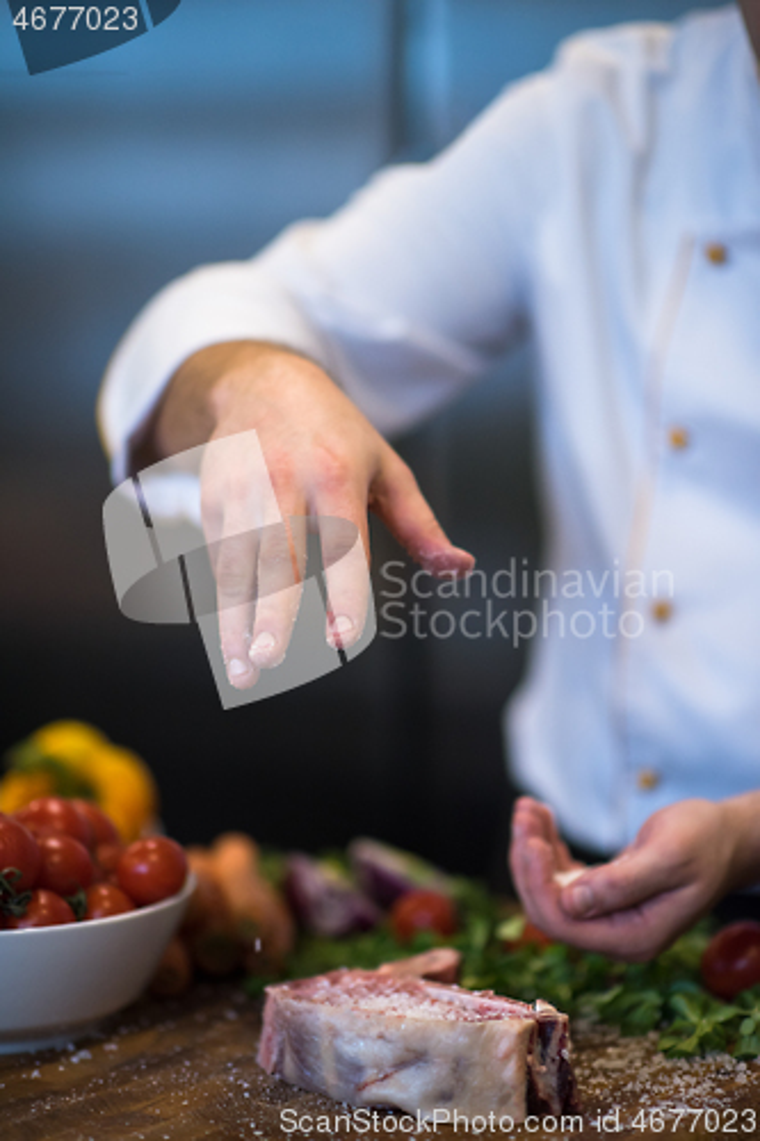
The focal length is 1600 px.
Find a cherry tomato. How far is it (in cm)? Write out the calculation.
Position in the image: (55, 818)
Opposite edges: (19, 808), (90, 829)
Size in pixels = √((90 - 19)² + (829 - 808)²) = 74 px
True size ≈ 4.3 cm
Distance from the camera = focal length × true size / size in pixels = 1600 × 4.3 / 74 = 93.0 cm
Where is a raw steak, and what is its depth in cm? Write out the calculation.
Position in the image: (416, 1046)
Opposite edges: (265, 1023), (571, 1069)
Size in pixels = √((571 - 265)² + (1069 - 1023)²) = 309 px
True size ≈ 15.6 cm
Distance from the camera = focal length × true size / size in pixels = 1600 × 15.6 / 309 = 80.8 cm
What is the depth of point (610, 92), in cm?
123.2
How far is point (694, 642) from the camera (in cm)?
114.3
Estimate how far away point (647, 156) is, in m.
1.210
